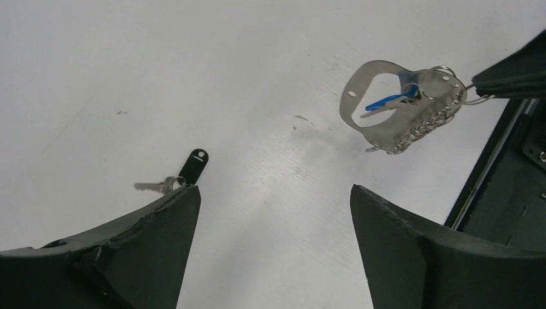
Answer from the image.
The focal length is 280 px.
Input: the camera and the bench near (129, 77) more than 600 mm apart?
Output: No
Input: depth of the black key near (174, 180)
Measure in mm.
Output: Roughly 321 mm
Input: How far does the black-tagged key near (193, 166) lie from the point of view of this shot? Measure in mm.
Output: Roughly 323 mm
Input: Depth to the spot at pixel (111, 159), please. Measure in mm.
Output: Roughly 316 mm
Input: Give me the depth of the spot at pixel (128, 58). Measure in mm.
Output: Roughly 332 mm
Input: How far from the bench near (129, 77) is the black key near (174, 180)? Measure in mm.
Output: Roughly 135 mm
